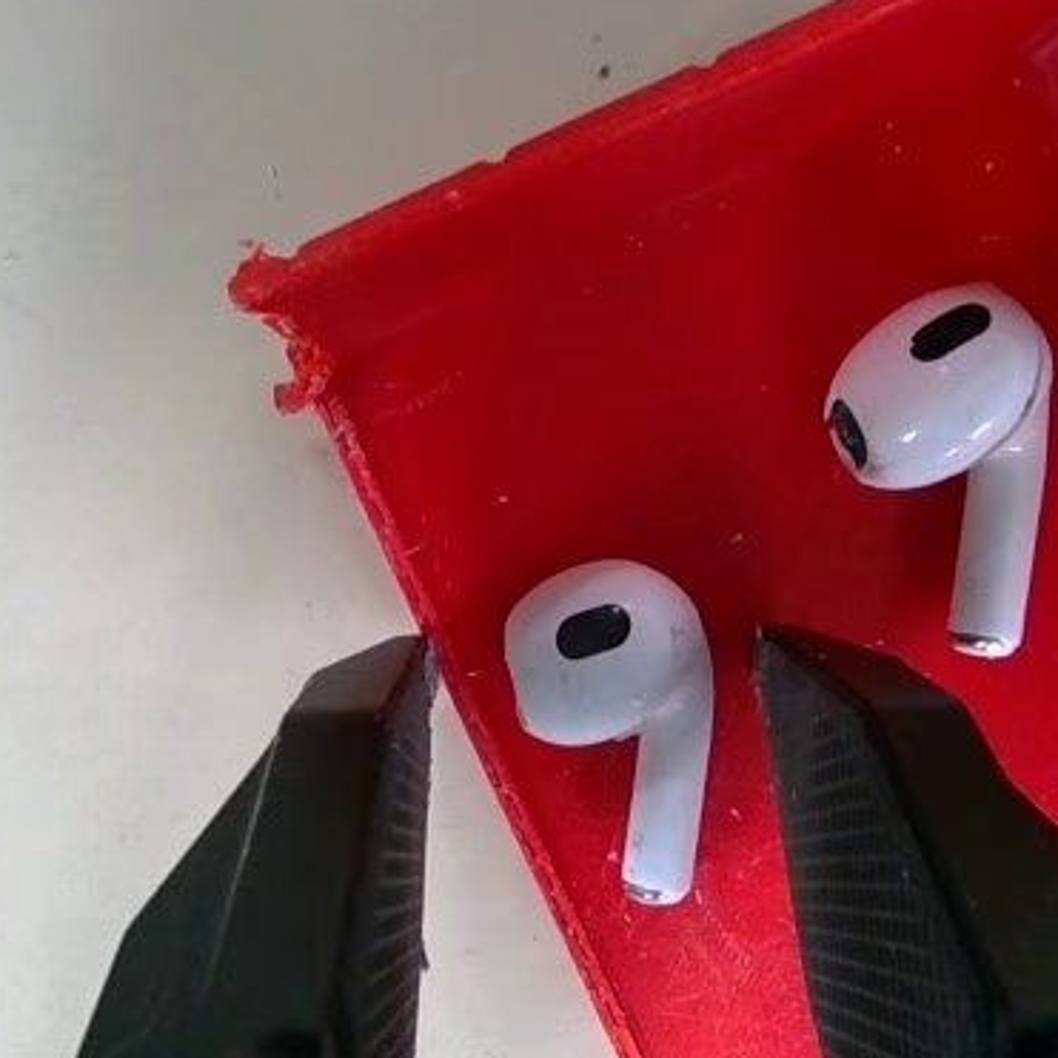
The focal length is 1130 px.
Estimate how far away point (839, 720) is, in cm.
8.0
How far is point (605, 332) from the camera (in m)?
0.109
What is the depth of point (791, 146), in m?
0.106
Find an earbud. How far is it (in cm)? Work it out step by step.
Pixel: (608, 663)
Endpoints: (584, 564), (669, 902)
Span in pixels = sqrt((669 - 584)**2 + (902 - 564)**2) = 349 px
Physical span ~ 3.3 cm
Depth = focal length * physical span / span in pixels = 1130 * 3.3 / 349 = 10.7 cm
